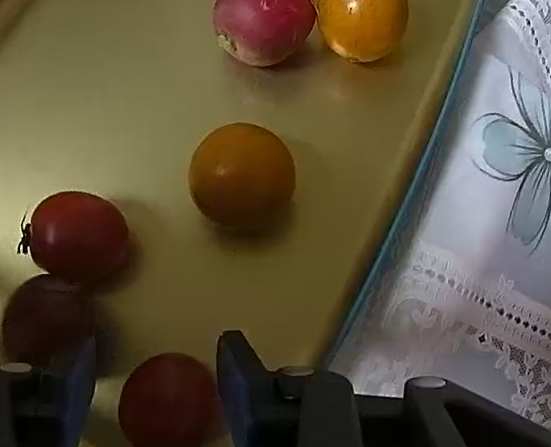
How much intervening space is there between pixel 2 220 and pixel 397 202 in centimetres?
15.7

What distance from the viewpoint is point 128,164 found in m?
0.23

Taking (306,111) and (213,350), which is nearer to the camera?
(213,350)

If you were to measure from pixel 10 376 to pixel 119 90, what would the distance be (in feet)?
0.58

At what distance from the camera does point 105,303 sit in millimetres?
218

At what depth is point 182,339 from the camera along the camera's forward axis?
214mm

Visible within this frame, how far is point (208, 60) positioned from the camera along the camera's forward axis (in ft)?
0.82

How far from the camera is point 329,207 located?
0.23 meters

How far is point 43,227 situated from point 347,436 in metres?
0.15

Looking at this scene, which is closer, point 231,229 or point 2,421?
point 2,421

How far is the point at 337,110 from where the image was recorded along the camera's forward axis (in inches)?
9.41

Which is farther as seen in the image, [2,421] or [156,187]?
[156,187]

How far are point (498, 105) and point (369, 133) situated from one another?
5.4 centimetres

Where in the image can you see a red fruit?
[169,407]

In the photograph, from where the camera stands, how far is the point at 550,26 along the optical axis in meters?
0.25

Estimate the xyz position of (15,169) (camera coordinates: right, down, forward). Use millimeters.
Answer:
(-108, -23, 234)

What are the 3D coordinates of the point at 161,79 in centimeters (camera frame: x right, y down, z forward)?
(-4.8, -6.2, 24.7)

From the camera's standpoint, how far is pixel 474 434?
0.08 metres
